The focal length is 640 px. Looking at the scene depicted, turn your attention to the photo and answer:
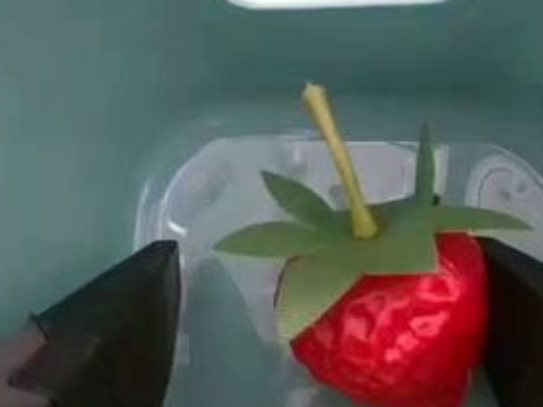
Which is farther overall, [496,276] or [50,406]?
[496,276]

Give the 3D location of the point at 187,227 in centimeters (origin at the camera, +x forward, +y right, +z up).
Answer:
(11.3, -1.5, -0.4)

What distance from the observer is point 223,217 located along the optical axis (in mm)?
113

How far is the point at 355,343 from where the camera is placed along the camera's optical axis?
0.090 meters

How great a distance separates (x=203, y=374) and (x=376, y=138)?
0.050 meters

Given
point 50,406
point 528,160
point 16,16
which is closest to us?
point 50,406

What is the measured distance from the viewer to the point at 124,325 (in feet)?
0.248

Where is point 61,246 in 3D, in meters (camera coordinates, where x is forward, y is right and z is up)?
(0.101, -0.033, -0.007)

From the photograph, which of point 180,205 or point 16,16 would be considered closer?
point 16,16

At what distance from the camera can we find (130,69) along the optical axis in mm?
99

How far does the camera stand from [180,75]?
0.342 ft

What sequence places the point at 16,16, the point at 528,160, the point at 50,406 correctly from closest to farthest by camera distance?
1. the point at 50,406
2. the point at 16,16
3. the point at 528,160

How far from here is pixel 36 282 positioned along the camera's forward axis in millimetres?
97

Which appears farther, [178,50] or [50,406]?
[178,50]

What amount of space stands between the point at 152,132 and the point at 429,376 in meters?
0.061

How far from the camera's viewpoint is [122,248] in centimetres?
11.4

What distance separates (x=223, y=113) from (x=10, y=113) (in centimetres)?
3.8

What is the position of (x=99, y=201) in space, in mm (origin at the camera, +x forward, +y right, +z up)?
(107, -29, 0)

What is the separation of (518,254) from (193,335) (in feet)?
0.178

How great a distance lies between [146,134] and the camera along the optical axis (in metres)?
0.112

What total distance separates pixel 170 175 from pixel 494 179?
0.055 metres

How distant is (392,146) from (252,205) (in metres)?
0.026

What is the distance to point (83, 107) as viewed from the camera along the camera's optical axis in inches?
3.88
